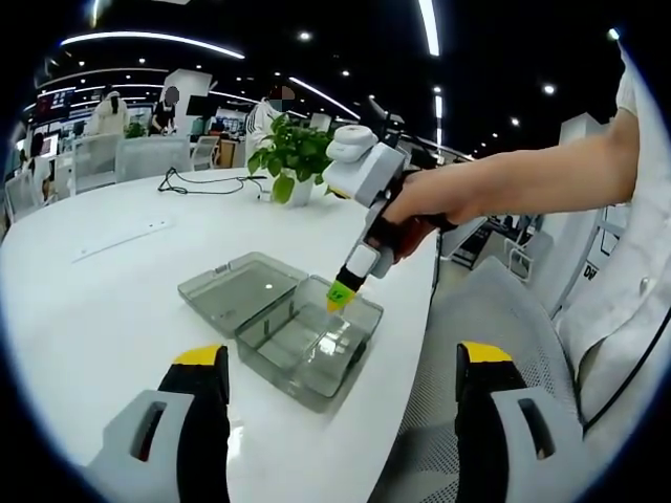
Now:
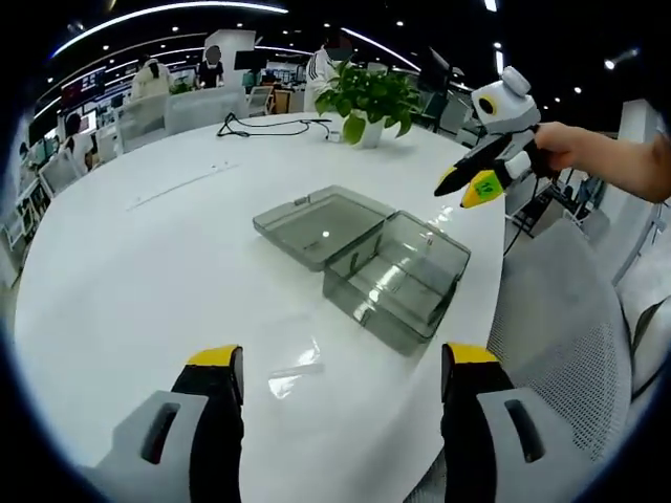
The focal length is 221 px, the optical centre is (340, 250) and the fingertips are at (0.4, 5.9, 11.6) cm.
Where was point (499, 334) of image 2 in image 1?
[428, 384]
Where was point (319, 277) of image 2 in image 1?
[233, 344]
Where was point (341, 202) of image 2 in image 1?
[259, 269]
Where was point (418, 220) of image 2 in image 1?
[330, 283]
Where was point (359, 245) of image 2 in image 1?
[270, 312]
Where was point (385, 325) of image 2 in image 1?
[292, 386]
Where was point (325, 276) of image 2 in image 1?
[237, 343]
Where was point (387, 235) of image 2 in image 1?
[299, 299]
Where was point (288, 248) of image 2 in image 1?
[207, 317]
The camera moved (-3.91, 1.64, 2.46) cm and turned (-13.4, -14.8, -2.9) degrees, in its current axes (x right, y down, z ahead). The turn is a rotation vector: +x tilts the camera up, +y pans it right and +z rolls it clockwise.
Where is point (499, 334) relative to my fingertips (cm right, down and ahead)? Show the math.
Match in image 1: (428, 384)
Lens distortion: too large to triangulate
Depth ≈ 21.6 cm
Right of the camera ≈ 20.6 cm
Down from the camera ≈ 10.9 cm
Offset = (right, down, depth) - fingertips = (20.6, 10.9, 21.6) - (0.4, 5.9, 11.6) = (20.2, 5.0, 10.0) cm
If I closed now, would that point be between the fingertips? no
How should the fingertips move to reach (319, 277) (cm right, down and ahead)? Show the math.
Match in image 1: (233, 344)
Lens distortion: too large to triangulate
Depth ≈ 24.4 cm
Right of the camera = (x - centre x) · depth / focal length = (319 - 340) · 24.4 / 221 = -2.3 cm
Down from the camera = (y - centre y) · depth / focal length = (277 - 250) · 24.4 / 221 = 3.0 cm
Offset = (right, down, depth) - fingertips = (-2.3, 3.0, 24.4) - (0.4, 5.9, 11.6) = (-2.7, -2.9, 12.8) cm
If I closed now, would that point be between the fingertips? no
